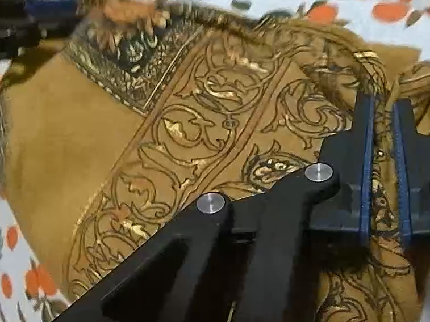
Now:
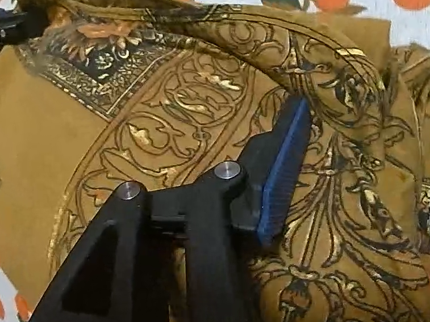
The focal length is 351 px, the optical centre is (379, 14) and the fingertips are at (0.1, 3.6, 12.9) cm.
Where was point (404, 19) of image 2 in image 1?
[381, 30]
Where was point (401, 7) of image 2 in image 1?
[379, 20]
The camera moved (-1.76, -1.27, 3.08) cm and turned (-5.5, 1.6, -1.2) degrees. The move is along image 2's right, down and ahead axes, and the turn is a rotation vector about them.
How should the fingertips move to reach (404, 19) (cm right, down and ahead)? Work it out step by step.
Match in image 1: (381, 30)
Lens distortion: small
Without the rotation = (381, 30) rotated by (5.5, -1.6, 1.2) degrees = (371, -4)
Disparity in x = 371 - 404 = -33 px
Pixels from centre = 371 - 379 = -8 px
Depth = (focal length * move right - pixels from centre * move ahead) / disparity = (351 * (-1.76) - (-8) * 3.08) / (-33) = (-617.76 - (-24.64)) / (-33) = -593.12 / (-33) = 18.0 cm
Right of the camera = (x - centre x) * depth / focal length = (404 - 379) * 18.0 / 351 = 1.3 cm
Down from the camera = (y - centre y) * depth / focal length = (19 - 14) * 18.0 / 351 = 0.3 cm
Offset = (right, down, depth) - fingertips = (1.3, 0.3, 18.0) - (0.1, 3.6, 12.9) = (1.2, -3.3, 5.1) cm
Is that point where the fingertips would close? no
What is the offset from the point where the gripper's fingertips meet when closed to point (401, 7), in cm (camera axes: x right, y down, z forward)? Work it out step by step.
Match in image 1: (379, 20)
Lens distortion: small
Without the rotation = (379, 20) rotated by (5.5, -1.6, 1.2) degrees = (369, -14)
Disparity in x = 369 - 401 = -32 px
Pixels from centre = 369 - 379 = -10 px
Depth = (focal length * move right - pixels from centre * move ahead) / disparity = (351 * (-1.76) - (-10) * 3.08) / (-32) = (-617.76 - (-30.8)) / (-32) = -586.96 / (-32) = 18.3 cm
Right of the camera = (x - centre x) * depth / focal length = (401 - 379) * 18.3 / 351 = 1.1 cm
Down from the camera = (y - centre y) * depth / focal length = (7 - 14) * 18.3 / 351 = -0.4 cm
Offset = (right, down, depth) - fingertips = (1.1, -0.4, 18.3) - (0.1, 3.6, 12.9) = (1.0, -4.0, 5.4) cm
Is that point where the fingertips would close? no
